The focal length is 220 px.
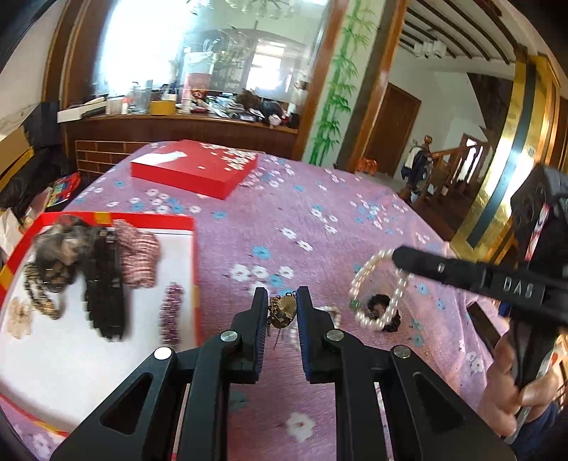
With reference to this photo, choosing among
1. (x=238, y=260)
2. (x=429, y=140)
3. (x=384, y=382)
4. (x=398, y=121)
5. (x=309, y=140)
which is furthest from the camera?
(x=398, y=121)

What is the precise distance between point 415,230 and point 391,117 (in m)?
4.57

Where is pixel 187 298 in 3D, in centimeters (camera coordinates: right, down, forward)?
(-9.6, 6.1, 20.0)

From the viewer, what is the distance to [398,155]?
419.8 centimetres

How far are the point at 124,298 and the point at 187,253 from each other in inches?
3.89

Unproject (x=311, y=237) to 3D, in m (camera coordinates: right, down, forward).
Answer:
(0.047, -0.001, 0.360)

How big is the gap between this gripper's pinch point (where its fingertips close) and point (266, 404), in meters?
0.10

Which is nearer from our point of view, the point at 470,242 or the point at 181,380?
the point at 181,380

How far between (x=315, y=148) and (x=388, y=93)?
412.7cm

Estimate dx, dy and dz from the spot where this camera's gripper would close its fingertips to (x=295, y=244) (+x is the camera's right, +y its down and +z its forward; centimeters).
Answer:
(2.1, -2.3, 20.2)

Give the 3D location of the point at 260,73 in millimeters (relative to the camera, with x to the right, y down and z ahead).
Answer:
(-93, -700, 735)

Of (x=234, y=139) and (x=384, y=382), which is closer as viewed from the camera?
(x=384, y=382)

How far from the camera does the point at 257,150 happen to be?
2.610 ft

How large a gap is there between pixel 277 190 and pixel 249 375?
17.18 inches

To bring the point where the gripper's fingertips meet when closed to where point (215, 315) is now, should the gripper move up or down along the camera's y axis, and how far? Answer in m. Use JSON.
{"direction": "down", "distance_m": 0.044}

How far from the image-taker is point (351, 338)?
0.08 metres

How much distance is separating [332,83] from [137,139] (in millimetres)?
864

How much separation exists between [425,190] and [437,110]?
2.83m

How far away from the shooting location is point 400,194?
2.87 m

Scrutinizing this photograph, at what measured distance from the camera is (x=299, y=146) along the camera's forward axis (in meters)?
0.83

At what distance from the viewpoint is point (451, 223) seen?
2.04 metres

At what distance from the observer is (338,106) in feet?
2.79

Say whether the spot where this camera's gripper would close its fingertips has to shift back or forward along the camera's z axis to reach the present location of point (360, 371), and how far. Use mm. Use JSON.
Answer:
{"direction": "back", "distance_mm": 72}

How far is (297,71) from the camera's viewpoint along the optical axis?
0.73m

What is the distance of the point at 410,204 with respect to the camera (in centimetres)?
274.7

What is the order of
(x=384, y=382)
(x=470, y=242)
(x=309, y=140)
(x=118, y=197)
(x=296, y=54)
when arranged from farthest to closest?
(x=470, y=242) > (x=309, y=140) > (x=296, y=54) > (x=118, y=197) > (x=384, y=382)

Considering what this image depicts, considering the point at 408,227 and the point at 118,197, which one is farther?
the point at 408,227
